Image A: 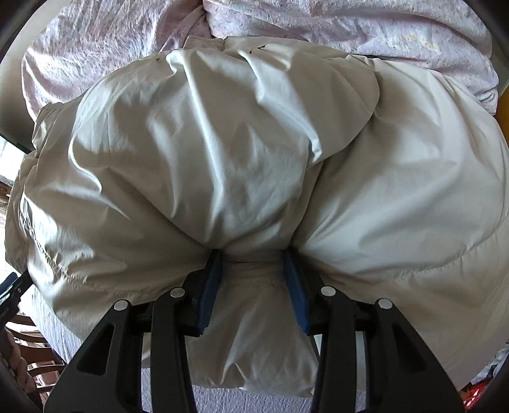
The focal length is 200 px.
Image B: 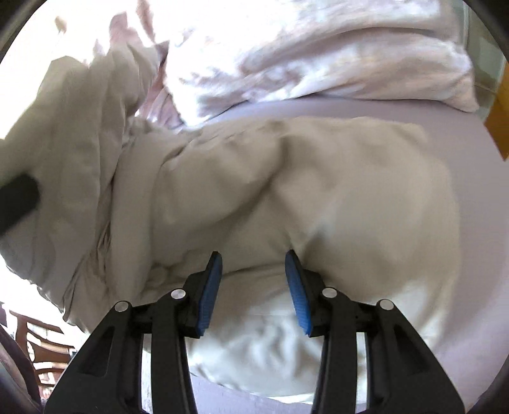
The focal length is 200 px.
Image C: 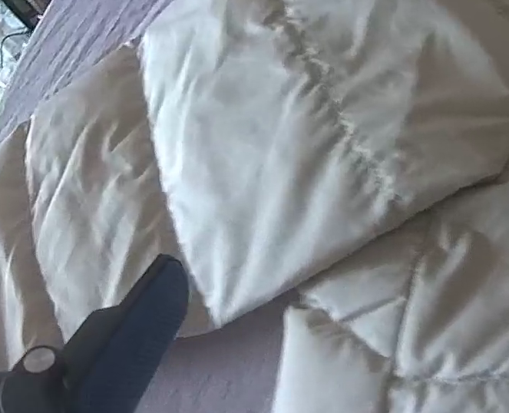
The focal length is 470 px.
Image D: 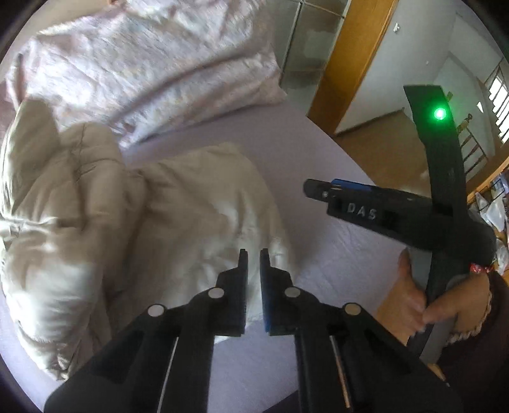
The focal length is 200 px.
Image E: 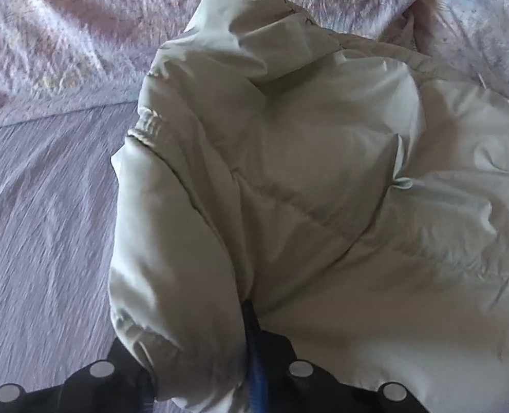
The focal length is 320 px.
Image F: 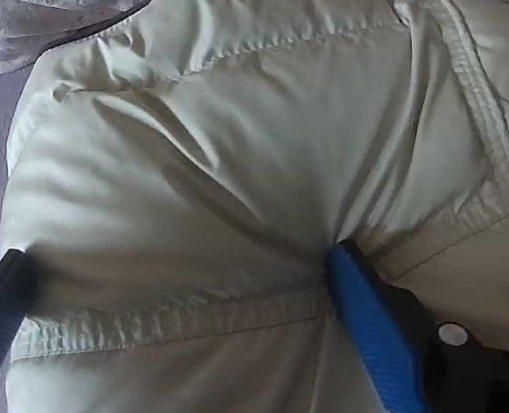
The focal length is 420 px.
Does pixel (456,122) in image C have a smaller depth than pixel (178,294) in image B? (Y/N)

N

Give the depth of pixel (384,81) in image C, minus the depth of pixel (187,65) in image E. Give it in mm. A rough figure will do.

45 millimeters

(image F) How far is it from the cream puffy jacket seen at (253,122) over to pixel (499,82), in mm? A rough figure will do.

85 millimeters

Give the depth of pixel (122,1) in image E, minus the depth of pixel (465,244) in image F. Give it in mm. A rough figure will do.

101 millimeters

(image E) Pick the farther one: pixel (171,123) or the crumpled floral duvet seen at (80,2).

The crumpled floral duvet seen at (80,2)

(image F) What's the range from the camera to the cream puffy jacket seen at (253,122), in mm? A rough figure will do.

114 millimeters

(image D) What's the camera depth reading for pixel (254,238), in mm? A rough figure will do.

227 millimeters

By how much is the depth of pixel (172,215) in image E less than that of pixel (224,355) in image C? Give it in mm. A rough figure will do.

114 millimeters

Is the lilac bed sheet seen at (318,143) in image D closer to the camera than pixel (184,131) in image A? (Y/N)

N

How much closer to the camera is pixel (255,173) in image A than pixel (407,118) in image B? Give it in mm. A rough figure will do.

92 millimeters

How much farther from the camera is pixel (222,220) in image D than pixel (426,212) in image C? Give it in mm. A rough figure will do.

68 millimeters

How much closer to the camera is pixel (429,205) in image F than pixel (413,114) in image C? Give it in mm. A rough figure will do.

43 millimeters

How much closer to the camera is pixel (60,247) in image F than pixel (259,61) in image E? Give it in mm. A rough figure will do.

32 millimeters

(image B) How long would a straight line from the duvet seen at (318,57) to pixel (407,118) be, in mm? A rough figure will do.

144 millimeters

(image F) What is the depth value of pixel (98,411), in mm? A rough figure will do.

91 millimeters

